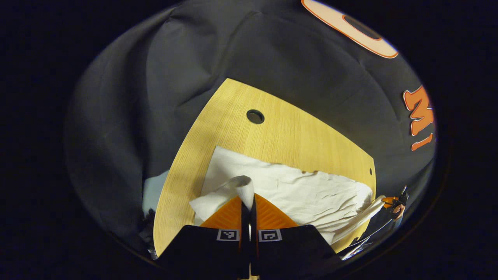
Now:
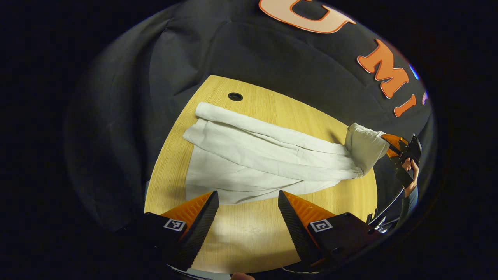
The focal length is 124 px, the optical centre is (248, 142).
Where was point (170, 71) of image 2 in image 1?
[174, 74]
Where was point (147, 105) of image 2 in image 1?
[148, 112]
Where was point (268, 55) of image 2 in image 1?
[306, 66]
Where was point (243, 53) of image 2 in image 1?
[273, 58]
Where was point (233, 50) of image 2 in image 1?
[260, 52]
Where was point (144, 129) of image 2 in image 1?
[146, 136]
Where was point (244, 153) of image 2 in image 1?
hidden
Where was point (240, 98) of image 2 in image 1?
[261, 118]
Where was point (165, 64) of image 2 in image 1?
[166, 65]
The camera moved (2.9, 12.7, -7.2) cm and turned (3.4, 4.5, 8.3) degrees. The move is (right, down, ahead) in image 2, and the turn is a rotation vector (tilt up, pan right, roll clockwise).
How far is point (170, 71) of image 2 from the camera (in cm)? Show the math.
In image 1: (174, 74)
Lens distortion: too large to triangulate
Depth ≈ 31.6 cm
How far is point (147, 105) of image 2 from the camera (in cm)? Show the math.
In image 1: (148, 112)
Lens distortion: too large to triangulate
Depth ≈ 36.3 cm
